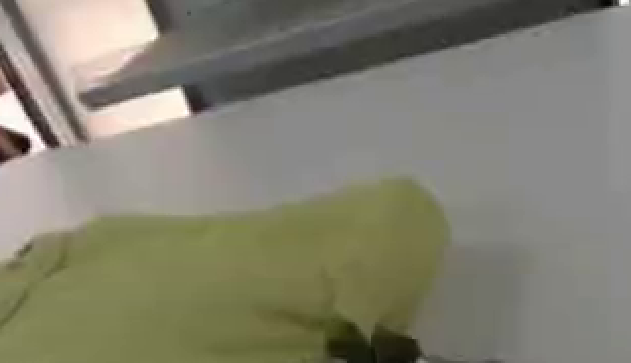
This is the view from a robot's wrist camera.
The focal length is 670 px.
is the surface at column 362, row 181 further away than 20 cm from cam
yes

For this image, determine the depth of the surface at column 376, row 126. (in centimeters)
43.6 cm

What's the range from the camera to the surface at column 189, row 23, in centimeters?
146.9 cm

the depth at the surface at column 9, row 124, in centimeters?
223.0 cm

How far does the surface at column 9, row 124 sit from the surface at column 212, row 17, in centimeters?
114.2 cm

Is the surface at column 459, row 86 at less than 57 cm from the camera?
yes

